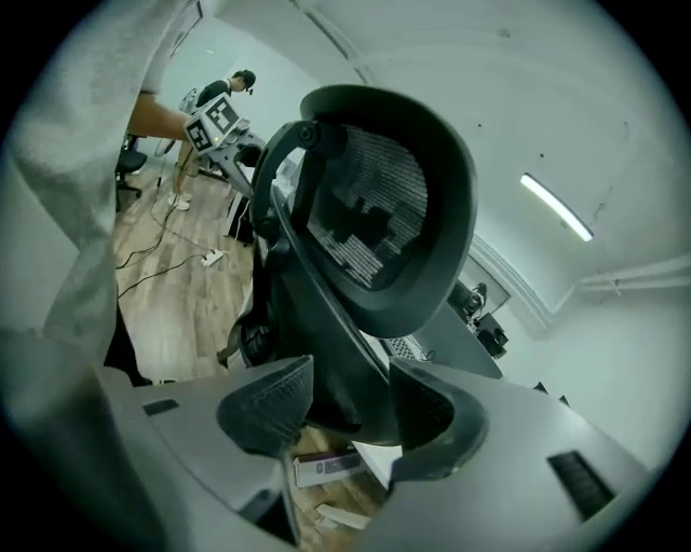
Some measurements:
Between the spot at (479, 244) and the spot at (477, 346), the one that comes first in depth is the spot at (477, 346).
By my estimate, the spot at (220, 253) is 1.4 m from the camera.
The range offset of the spot at (470, 143) beyond the spot at (212, 346) is 1.4 m.
The actual distance between the spot at (233, 286) and the spot at (477, 346) is close to 1.7 m.
